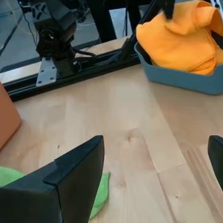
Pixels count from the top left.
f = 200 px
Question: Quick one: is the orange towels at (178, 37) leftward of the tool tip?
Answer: Nope.

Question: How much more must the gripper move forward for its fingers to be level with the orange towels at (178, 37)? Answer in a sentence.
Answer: Along the gripper's pointing direction, the orange towels at (178, 37) lies ahead of the fingertips by 305mm.

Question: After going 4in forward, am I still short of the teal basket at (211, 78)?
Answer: Yep.

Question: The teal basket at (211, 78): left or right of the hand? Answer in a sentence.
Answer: Aligning the TCP with the teal basket at (211, 78) requires a shift to the right.

